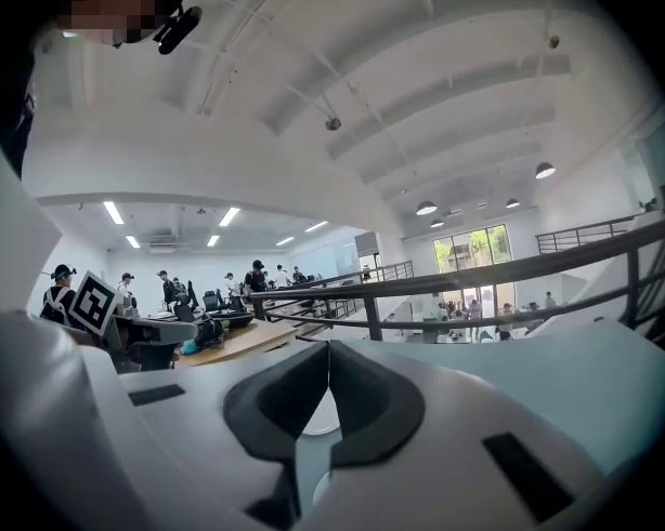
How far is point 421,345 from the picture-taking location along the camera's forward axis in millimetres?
576

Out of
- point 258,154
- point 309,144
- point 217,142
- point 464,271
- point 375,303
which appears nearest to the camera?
point 464,271

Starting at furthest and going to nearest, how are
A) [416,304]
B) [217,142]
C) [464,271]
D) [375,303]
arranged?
[416,304], [217,142], [375,303], [464,271]

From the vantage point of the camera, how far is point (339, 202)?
11.008 ft

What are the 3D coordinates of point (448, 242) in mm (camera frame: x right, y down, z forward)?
(4272, -818, 5269)

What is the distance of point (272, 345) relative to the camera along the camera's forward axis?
0.98 meters

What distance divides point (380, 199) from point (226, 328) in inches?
212.40

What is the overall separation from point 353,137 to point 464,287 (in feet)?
11.22

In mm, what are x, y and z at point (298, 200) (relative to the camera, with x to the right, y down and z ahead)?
(-549, -1048, 2500)

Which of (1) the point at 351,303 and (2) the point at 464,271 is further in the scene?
(1) the point at 351,303

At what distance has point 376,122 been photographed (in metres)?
2.40

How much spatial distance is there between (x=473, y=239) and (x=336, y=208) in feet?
17.23

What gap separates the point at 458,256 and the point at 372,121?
210.27 inches

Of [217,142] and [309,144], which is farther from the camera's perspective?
[309,144]

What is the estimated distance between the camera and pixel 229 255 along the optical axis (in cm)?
569.9

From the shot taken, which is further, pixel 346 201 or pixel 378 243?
pixel 378 243

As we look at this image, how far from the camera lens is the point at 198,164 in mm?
1379

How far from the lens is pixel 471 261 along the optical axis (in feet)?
16.32

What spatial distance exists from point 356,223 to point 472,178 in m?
4.14

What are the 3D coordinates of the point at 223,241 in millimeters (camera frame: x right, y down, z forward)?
(-3924, -848, 5233)

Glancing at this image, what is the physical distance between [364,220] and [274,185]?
255.7 cm

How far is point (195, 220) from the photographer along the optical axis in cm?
400.8

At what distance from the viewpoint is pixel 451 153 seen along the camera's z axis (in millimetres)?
2996
